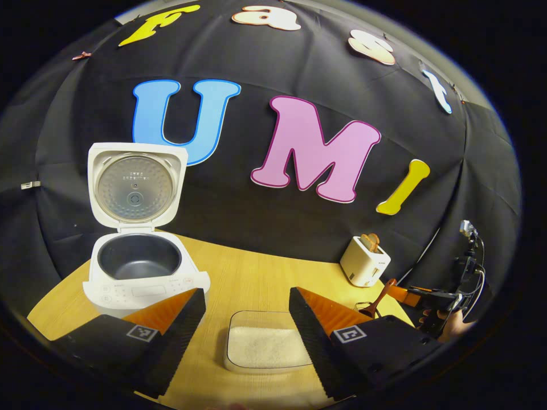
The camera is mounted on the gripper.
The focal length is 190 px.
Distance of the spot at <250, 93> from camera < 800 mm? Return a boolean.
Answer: true
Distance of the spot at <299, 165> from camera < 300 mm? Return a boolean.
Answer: false
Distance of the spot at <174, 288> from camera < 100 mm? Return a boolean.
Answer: false
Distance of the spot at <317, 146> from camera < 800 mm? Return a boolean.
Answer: true
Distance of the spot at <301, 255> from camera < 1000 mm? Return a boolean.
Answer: true
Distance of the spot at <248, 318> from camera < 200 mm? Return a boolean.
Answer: false
